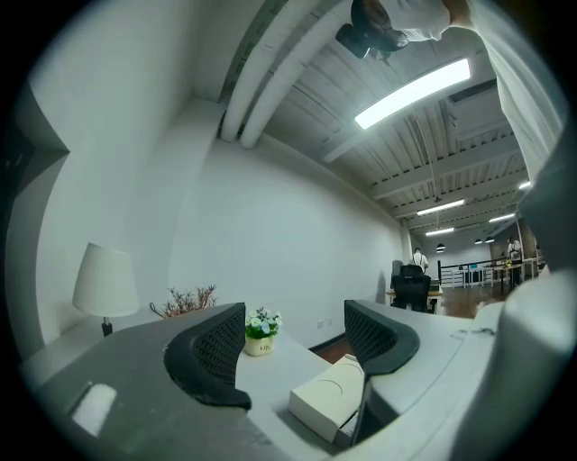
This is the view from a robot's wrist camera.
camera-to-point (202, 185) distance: 1.03 meters
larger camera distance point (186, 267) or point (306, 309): point (306, 309)
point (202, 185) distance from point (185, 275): 0.75 meters
